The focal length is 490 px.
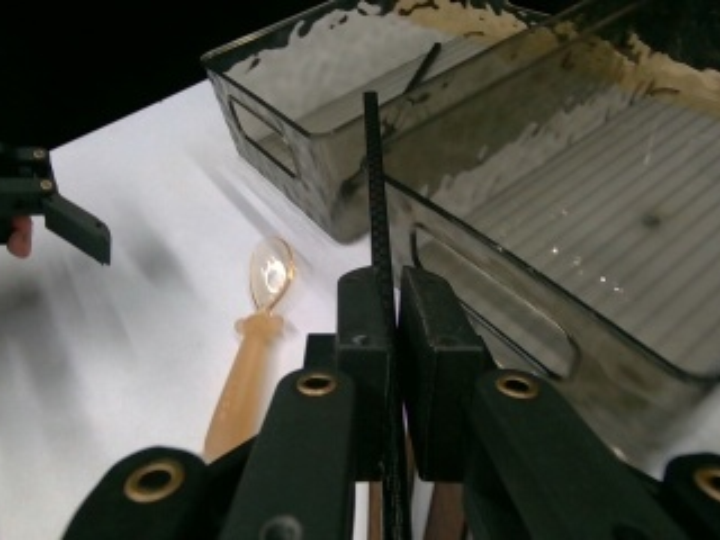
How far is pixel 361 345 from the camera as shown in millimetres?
74

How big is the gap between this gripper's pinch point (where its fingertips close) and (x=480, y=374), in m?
0.043

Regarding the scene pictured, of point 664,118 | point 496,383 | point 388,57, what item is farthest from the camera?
point 388,57

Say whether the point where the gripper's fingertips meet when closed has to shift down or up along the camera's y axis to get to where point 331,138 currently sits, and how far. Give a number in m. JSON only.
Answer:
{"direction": "up", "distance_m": 0.071}

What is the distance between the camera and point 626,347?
14.2 centimetres

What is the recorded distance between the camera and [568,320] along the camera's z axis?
158 mm

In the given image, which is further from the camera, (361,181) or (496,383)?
(361,181)

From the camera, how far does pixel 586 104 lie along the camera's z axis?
1.010ft

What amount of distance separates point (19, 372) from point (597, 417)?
0.950 feet

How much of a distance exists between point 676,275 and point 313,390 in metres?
0.238

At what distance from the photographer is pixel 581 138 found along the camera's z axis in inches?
12.88

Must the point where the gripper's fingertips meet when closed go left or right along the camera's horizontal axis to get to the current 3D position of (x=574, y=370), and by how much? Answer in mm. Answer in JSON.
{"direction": "right", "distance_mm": 69}

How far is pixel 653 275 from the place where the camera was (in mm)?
245

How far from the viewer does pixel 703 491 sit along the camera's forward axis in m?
0.055

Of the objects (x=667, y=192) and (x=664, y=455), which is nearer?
(x=664, y=455)

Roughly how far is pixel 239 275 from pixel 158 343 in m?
0.059

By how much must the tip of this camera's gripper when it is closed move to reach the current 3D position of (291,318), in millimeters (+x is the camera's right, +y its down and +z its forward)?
(-41, 19, 149)

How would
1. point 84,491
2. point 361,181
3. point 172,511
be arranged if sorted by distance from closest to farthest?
point 172,511, point 84,491, point 361,181

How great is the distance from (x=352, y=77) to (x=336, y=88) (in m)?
0.017

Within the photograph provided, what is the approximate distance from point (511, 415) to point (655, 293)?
0.699 feet

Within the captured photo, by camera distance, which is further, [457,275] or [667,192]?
[667,192]

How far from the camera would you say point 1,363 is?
0.891 feet

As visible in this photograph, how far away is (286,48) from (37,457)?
305mm

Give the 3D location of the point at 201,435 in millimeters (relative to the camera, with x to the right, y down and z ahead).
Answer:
(-74, 77, 223)

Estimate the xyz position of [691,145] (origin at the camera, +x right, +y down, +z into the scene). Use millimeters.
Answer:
(202, -76, 306)

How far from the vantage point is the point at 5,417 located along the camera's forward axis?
0.246 meters

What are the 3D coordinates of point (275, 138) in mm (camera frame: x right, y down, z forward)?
(-51, -78, 289)
